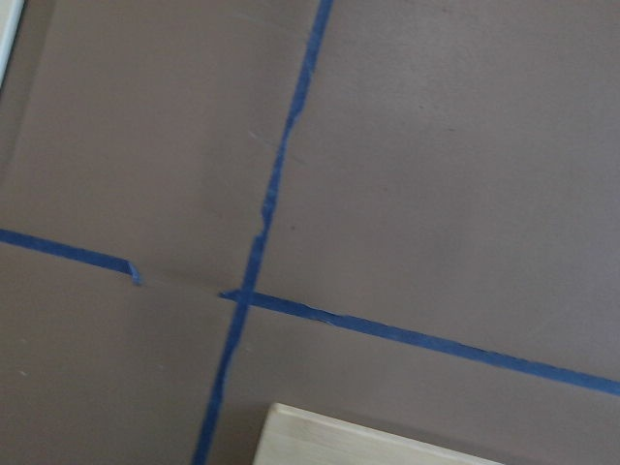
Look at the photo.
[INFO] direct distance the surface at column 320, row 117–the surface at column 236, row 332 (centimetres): 17
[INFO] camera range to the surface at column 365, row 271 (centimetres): 33
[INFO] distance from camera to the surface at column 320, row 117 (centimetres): 34
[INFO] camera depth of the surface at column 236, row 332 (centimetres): 33
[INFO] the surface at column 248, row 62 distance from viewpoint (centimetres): 34
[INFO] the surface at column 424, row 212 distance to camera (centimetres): 33
